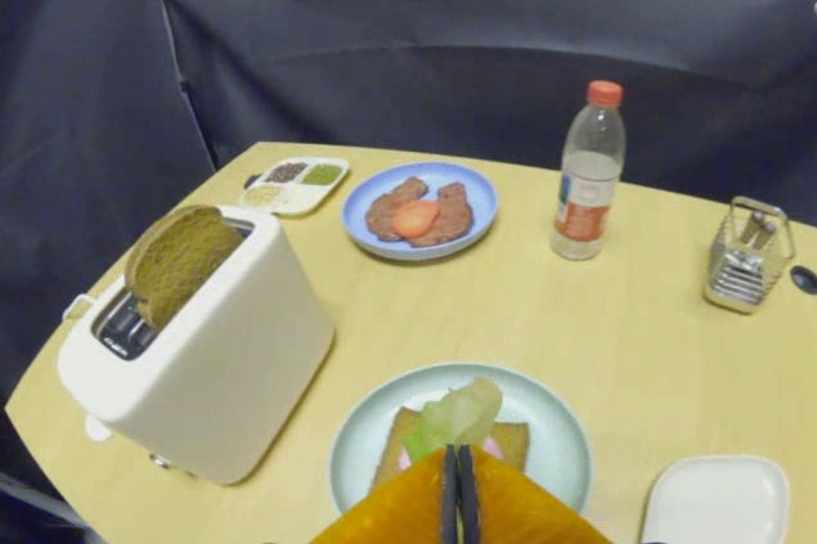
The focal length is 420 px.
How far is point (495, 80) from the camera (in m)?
0.652
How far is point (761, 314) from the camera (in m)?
0.400
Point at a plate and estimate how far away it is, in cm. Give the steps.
Location: (432, 171)
Edge pixels: (342, 211), (495, 211)
Size in the image = 495 - 342 = 153 px
Actual size ≈ 20.2 cm
Distance = focal length · actual size / size in the image = 420 · 20.2 / 153 = 55.5 cm
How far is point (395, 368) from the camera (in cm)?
37.6
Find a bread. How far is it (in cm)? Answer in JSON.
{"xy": [507, 432], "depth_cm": 30.0}
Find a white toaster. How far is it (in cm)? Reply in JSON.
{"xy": [192, 387], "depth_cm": 21.9}
